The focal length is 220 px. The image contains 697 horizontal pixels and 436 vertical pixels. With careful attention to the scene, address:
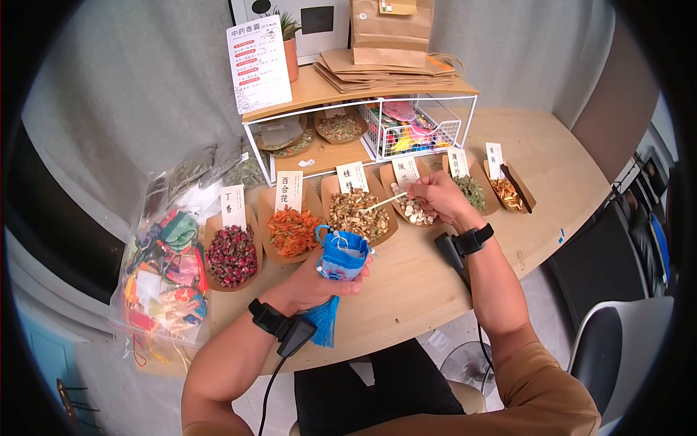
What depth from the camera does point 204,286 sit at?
1.137ft

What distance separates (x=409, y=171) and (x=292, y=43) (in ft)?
1.23

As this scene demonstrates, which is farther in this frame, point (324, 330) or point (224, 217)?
point (224, 217)

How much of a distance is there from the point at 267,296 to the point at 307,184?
0.24 metres

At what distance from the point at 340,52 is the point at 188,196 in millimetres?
507

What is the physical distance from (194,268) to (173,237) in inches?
3.87

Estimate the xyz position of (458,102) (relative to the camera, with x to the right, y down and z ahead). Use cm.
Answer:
(40.0, -40.4, 63.9)

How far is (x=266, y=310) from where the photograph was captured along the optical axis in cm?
28.0

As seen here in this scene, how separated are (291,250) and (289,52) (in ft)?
1.26

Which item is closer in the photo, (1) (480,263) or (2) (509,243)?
(1) (480,263)

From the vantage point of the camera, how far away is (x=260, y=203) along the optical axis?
1.368ft

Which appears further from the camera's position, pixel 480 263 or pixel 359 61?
pixel 359 61

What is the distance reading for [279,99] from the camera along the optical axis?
33.4cm

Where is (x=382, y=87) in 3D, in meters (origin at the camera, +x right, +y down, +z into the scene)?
(0.067, -0.235, 0.351)

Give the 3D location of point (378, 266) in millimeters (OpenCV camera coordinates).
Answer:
(59, 87, 381)

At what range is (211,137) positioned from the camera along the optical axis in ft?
1.75

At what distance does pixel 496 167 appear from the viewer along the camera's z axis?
48.2 cm

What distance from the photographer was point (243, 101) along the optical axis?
32.2 cm

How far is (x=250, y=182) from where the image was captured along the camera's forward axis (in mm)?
472

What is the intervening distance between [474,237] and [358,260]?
188mm

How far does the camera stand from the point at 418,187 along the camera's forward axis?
1.171 ft

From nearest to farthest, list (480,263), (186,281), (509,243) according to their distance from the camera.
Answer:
1. (480,263)
2. (186,281)
3. (509,243)

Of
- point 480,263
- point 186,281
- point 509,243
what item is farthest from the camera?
point 509,243
